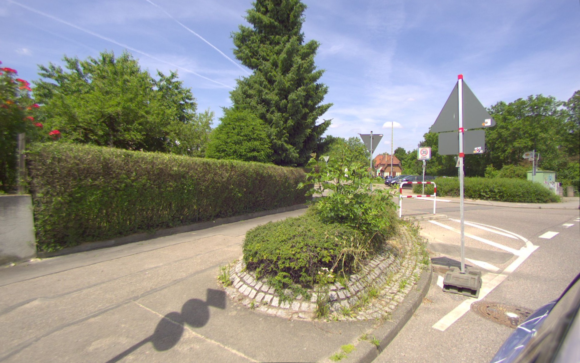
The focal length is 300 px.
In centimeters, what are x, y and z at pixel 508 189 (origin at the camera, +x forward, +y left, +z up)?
(1898, -1407, -67)

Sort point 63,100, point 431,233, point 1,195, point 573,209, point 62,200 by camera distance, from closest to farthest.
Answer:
point 1,195
point 62,200
point 431,233
point 63,100
point 573,209

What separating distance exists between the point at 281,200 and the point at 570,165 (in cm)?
3585

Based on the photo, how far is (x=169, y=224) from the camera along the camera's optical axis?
6.54m

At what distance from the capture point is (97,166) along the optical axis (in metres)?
5.12

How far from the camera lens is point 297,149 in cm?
1177

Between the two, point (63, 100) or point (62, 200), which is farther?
point (63, 100)

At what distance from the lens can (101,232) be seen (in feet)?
17.7

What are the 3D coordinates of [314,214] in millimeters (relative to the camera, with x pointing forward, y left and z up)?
(5036, -468, -583)

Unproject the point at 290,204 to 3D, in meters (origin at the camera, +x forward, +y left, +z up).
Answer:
(11.23, -0.17, -0.94)

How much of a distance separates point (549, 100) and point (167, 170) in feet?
197

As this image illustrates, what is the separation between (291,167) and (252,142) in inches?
76.2

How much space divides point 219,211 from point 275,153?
12.4ft

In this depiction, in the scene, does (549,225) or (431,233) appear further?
(549,225)

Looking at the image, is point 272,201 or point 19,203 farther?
point 272,201

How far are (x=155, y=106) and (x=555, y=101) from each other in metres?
58.9

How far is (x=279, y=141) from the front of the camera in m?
11.0

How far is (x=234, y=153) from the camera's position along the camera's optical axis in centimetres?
978

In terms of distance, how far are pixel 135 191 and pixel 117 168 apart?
65 cm

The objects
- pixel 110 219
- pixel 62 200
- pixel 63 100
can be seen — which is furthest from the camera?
pixel 63 100

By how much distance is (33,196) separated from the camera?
176 inches

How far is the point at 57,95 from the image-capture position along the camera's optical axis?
12.8 m

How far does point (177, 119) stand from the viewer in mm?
16740
